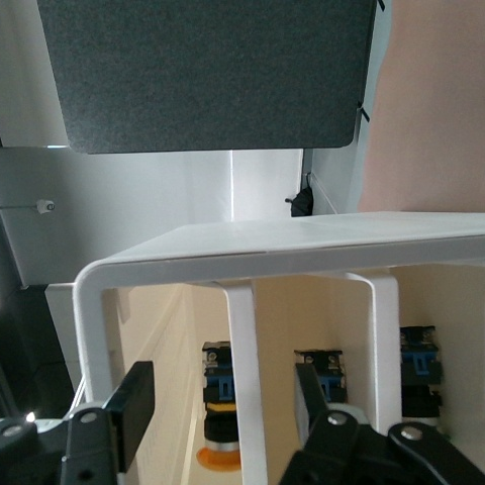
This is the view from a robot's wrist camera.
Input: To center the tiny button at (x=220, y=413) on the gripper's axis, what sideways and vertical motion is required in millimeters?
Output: Along its own axes, the gripper should go toward the tiny button at (x=220, y=413) by 6 mm left and 50 mm down.
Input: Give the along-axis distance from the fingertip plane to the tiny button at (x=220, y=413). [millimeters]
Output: The gripper's remaining advance to be level with the tiny button at (x=220, y=413) is 78 mm.
